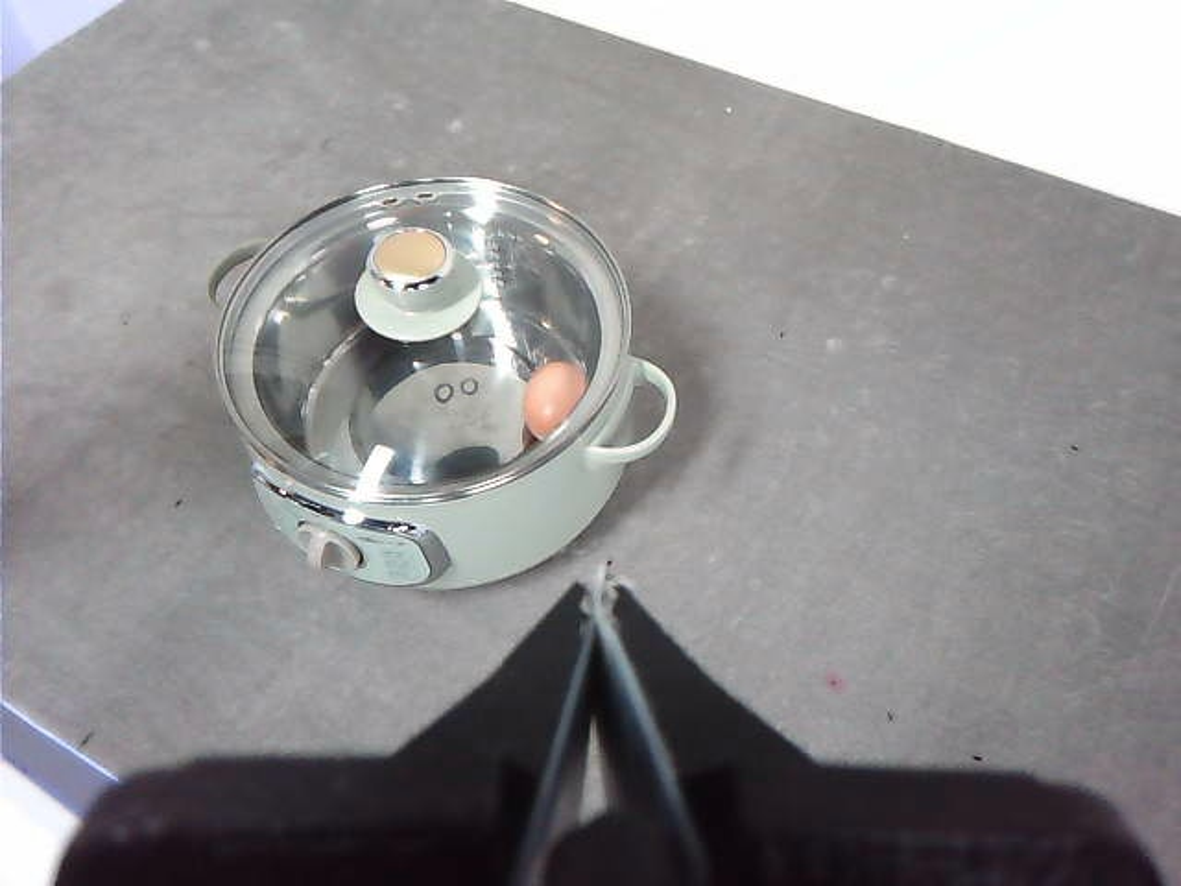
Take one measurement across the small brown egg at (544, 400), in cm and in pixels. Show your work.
Physical size ≈ 4.8 cm
Edges: (525, 420), (578, 367)
Apparent size = √((578 − 525)² + (420 − 367)²) = 75 px
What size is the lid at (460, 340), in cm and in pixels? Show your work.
Physical size ≈ 23.5 cm
Edges: (218, 340), (626, 340)
Apparent size = 626 − 218 = 408 px
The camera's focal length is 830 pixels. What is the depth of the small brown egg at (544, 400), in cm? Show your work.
Depth = focal length × physical size / apparent size = 830 × 4.8 / 75 = 53.1 cm
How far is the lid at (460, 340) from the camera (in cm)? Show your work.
Depth = focal length × physical size / apparent size = 830 × 23.5 / 408 = 47.8 cm
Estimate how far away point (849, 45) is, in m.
0.755
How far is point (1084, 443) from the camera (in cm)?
60.1
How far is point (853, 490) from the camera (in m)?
0.582
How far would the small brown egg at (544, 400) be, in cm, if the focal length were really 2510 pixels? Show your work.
Depth = focal length × physical size / apparent size = 2510 × 4.8 / 75 = 160.6 cm
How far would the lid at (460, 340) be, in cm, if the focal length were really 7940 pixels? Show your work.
Depth = focal length × physical size / apparent size = 7940 × 23.5 / 408 = 457.3 cm
